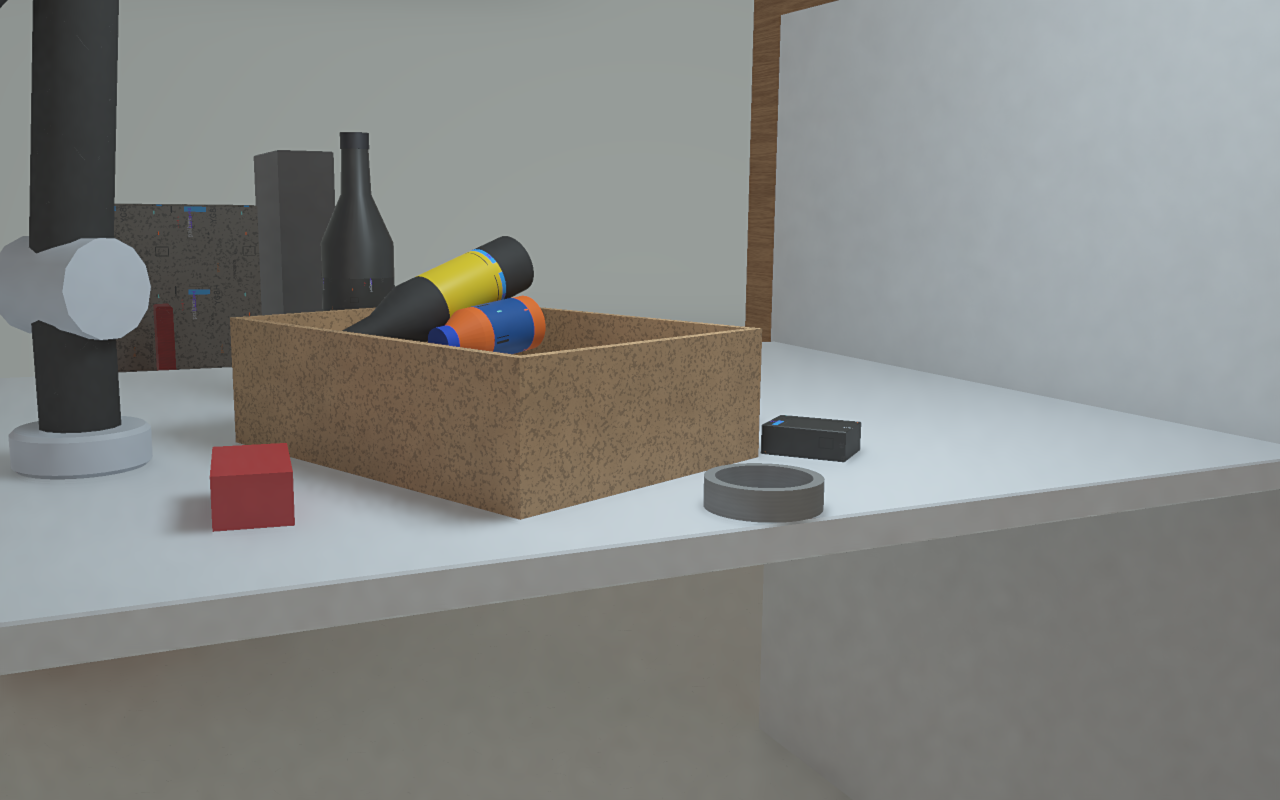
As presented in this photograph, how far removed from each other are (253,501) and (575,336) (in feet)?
1.496

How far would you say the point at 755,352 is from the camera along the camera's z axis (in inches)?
41.21

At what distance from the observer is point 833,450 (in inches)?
41.50

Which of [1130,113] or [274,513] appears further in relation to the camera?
[1130,113]

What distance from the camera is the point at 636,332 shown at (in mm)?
1139

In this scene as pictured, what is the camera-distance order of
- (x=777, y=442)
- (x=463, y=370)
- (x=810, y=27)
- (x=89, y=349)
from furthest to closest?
(x=810, y=27), (x=777, y=442), (x=89, y=349), (x=463, y=370)

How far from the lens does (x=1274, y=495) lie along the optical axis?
1170 mm

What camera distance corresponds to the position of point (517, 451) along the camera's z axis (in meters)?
0.841

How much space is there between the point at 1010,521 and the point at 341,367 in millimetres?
573

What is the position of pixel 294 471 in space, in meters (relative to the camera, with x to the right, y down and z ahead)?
(-0.297, 0.061, 0.991)

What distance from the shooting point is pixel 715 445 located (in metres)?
1.018

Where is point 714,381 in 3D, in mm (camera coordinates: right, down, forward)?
(65, -16, 1006)

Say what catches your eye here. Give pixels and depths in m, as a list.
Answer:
- block (251, 487): 0.811 m
- bottle (494, 327): 1.078 m

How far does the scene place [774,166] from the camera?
606.4 centimetres

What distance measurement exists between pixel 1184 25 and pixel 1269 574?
0.584 meters

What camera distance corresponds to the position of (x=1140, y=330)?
130.5cm

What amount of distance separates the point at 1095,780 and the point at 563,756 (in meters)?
0.924

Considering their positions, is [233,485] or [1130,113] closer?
[233,485]
